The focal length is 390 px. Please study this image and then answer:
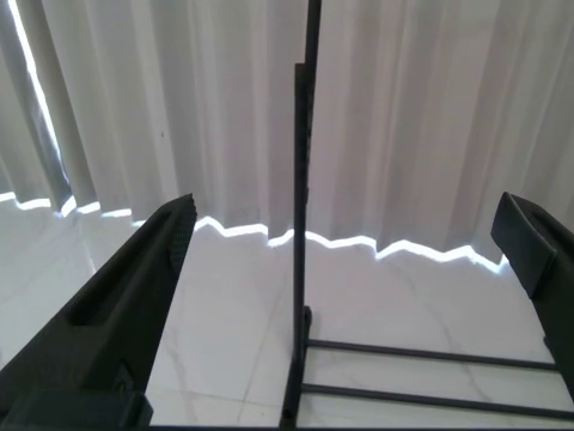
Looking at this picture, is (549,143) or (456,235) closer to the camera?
(549,143)

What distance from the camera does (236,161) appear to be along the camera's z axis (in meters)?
1.414

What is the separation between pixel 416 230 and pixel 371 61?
0.634 m

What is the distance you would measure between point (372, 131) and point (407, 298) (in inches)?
22.26

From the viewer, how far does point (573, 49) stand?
3.450 ft

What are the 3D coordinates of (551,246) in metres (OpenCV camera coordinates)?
(0.118, 0.014, 0.163)

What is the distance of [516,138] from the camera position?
3.901ft

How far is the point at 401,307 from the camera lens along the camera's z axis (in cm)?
121.1

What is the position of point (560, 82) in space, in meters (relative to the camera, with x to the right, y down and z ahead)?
(0.816, -0.399, 1.092)

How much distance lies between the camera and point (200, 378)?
0.992m

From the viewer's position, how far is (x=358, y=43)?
45.47 inches

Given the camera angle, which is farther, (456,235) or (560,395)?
(456,235)

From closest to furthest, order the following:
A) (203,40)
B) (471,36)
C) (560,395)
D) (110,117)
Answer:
(560,395)
(471,36)
(203,40)
(110,117)

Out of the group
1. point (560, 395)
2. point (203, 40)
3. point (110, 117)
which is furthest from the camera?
point (110, 117)

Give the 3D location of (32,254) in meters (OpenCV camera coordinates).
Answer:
(-0.883, 0.136, 1.410)

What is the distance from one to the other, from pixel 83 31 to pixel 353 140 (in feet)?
3.099

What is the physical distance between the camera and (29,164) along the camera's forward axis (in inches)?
63.15

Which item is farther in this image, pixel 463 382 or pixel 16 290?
pixel 16 290

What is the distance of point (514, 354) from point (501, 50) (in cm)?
88.0

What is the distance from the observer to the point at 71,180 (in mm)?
1604

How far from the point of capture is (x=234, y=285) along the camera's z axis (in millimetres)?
1287

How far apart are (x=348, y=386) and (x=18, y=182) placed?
1.529 m

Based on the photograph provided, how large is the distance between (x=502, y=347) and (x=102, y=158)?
151.6 centimetres
